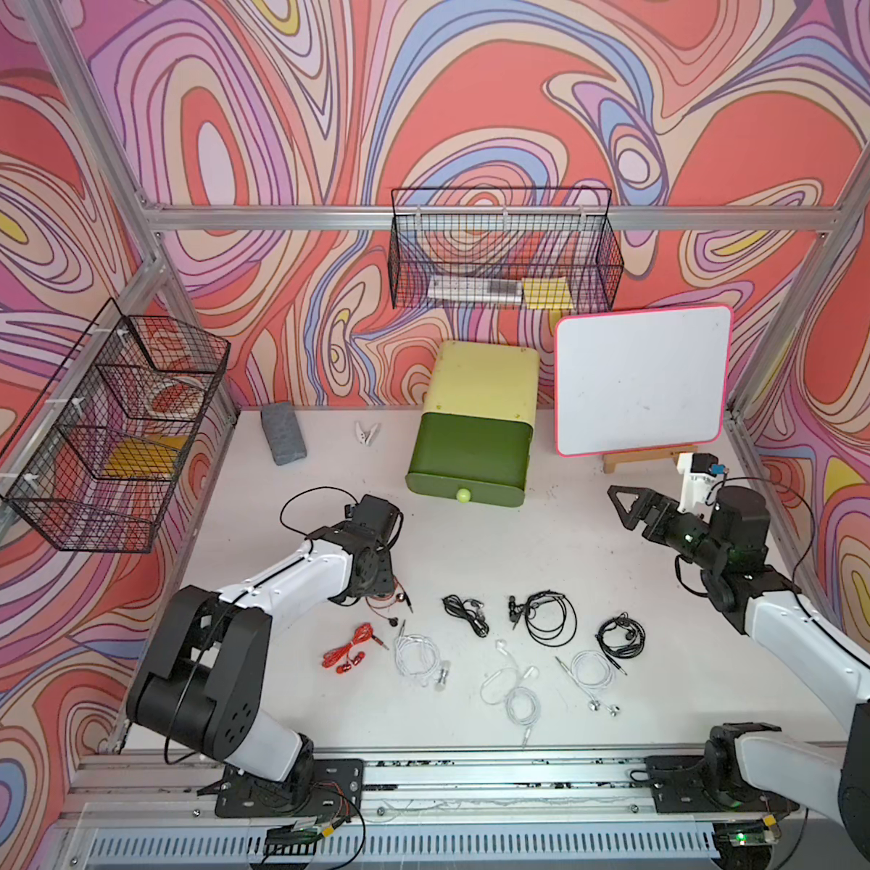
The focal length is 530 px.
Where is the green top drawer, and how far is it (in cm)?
(473, 458), 94.0 cm
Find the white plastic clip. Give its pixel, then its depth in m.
(362, 438), 1.142 m
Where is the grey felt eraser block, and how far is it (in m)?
(280, 421), 1.166 m
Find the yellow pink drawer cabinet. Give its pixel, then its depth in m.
(473, 378), 0.973 m
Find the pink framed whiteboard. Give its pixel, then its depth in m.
(636, 380), 1.027 m
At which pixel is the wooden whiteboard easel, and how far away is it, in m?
(609, 461), 1.076 m
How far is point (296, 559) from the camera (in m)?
0.588
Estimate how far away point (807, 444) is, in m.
1.025
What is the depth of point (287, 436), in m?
1.140
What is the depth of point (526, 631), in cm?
89.9
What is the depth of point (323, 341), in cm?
112.6
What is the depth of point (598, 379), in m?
1.020
